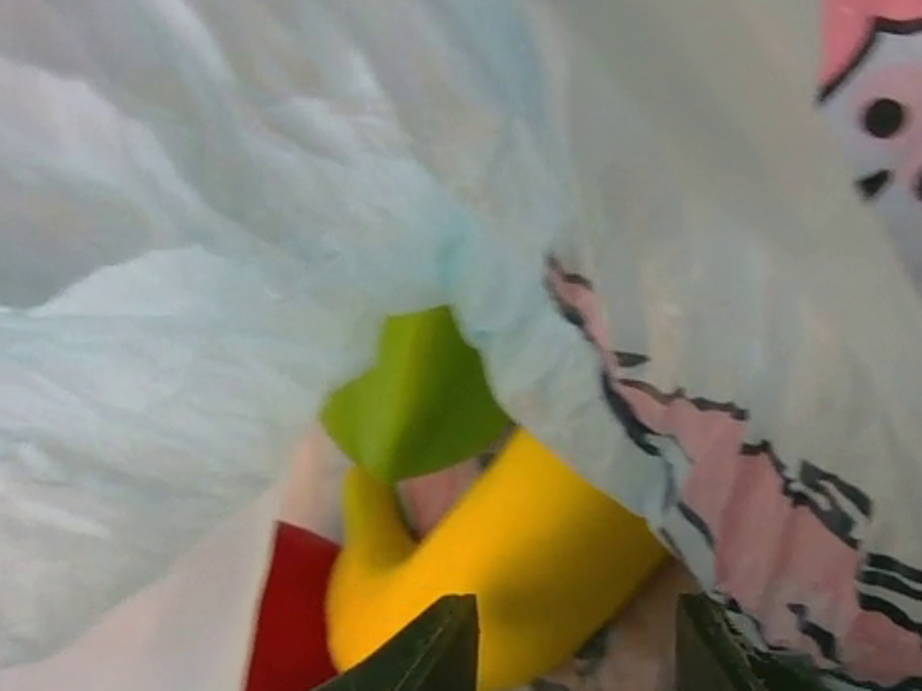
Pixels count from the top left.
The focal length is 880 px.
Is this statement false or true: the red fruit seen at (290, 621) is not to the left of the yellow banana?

false

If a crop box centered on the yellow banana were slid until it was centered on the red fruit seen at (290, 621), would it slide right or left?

left

